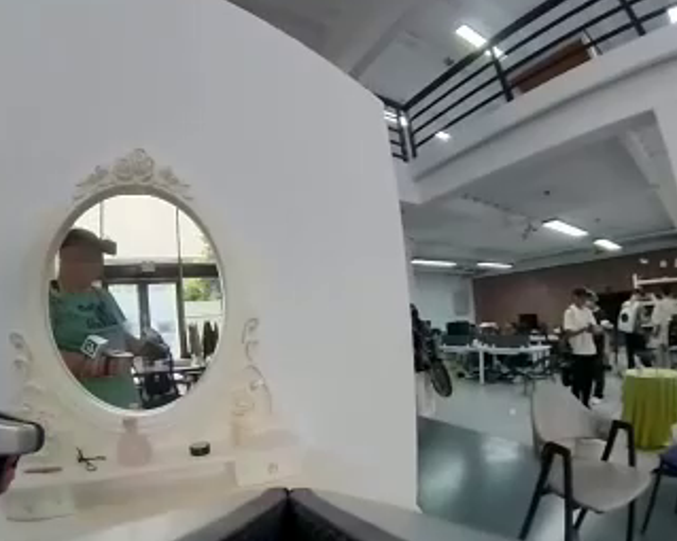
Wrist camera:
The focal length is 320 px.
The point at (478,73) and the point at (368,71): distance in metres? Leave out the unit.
2.10
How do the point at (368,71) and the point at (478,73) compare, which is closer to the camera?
point at (478,73)
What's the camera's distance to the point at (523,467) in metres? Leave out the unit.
2.09
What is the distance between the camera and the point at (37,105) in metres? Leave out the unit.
0.61
